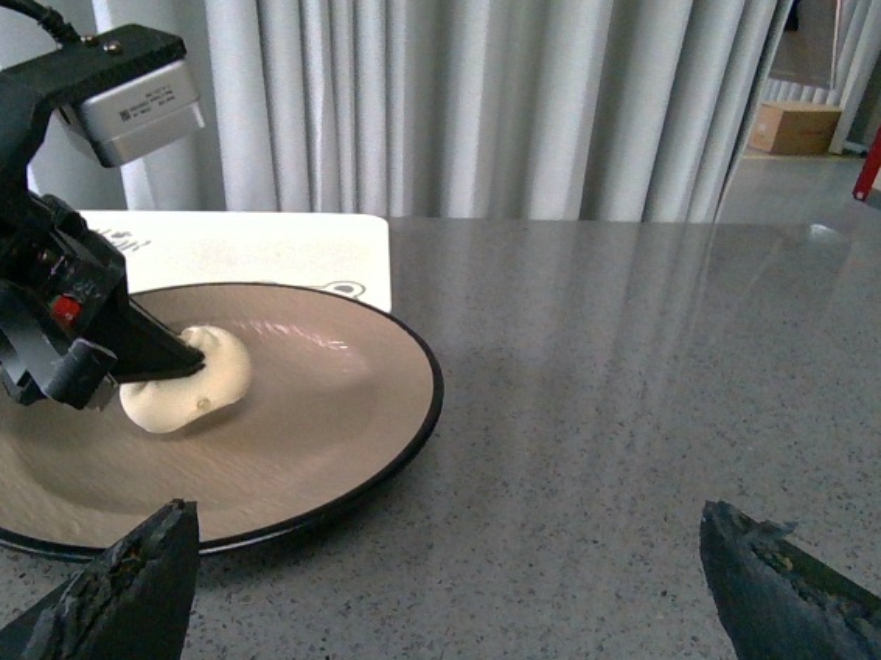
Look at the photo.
What's the fingertip-to-target distance if the target is the small cream-white pleated bun in cm? Leave out the unit.
21.3
What's the fingertip-to-target distance if the target is the plate at pixel (x=47, y=477) in cm? Leave out the unit.
21.0
